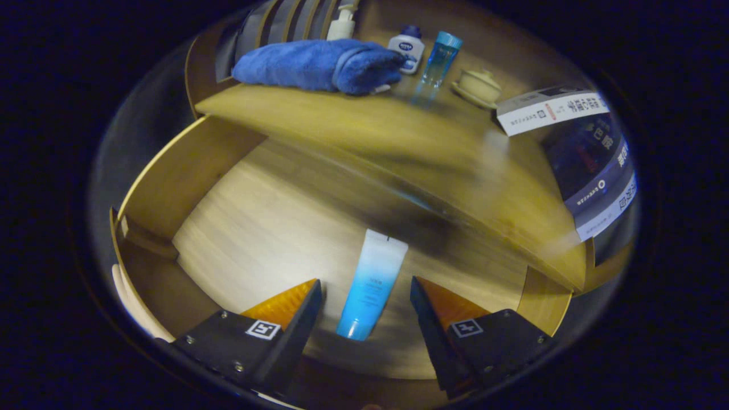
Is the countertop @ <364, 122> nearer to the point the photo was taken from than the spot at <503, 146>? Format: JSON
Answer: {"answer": true}
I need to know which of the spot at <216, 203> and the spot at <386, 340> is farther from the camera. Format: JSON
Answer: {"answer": "spot at <216, 203>"}
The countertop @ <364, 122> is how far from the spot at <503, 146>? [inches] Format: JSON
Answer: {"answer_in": 5.9}
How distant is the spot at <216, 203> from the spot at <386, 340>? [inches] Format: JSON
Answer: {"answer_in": 10.9}
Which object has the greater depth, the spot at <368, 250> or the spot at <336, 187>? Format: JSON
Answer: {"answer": "spot at <336, 187>"}
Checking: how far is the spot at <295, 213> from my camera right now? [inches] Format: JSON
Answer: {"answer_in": 7.6}
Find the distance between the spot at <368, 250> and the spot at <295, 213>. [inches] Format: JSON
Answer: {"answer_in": 3.6}
